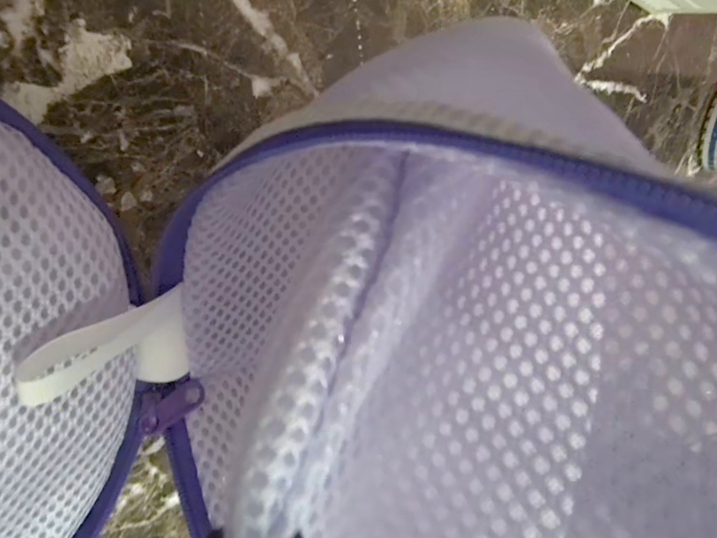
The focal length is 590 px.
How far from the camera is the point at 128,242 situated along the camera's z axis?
0.168 m

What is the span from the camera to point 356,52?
0.217 metres

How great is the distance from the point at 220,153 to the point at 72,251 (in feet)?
0.192

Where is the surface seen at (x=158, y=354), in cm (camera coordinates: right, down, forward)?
(-5.6, 2.2, 15.7)

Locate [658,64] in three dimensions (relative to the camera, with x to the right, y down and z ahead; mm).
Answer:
(183, -123, 407)

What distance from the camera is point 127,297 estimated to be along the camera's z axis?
6.44 inches

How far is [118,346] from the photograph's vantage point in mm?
151

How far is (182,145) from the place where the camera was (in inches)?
6.95

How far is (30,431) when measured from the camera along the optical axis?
5.62 inches

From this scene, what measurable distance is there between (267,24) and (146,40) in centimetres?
4.4

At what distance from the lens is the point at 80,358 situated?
0.478ft

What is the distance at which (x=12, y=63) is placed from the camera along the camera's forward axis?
0.135m

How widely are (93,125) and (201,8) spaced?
0.047 metres

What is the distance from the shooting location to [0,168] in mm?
134

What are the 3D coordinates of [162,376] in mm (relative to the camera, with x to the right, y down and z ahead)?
(-56, 28, 161)
